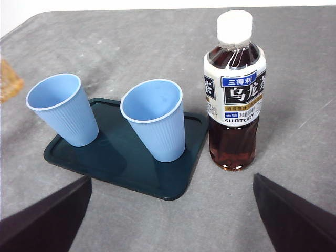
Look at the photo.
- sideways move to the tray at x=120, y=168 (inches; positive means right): -3.2
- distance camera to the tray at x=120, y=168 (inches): 14.5
